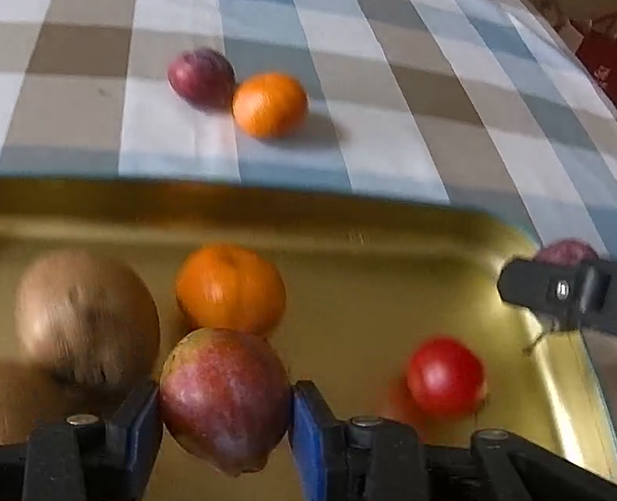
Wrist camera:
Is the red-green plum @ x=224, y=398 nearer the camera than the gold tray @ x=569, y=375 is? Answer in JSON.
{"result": true}
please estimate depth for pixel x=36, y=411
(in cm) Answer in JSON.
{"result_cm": 15.9}
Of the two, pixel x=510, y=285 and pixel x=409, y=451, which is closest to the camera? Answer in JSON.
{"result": "pixel x=409, y=451"}
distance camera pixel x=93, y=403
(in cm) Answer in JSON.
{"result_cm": 18.8}
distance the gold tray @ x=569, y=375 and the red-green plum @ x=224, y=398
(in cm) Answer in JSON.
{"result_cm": 19.6}
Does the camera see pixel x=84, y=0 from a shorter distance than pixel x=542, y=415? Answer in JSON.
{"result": false}
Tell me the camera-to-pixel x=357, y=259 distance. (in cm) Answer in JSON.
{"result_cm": 28.4}
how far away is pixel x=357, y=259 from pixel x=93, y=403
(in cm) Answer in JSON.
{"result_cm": 14.6}
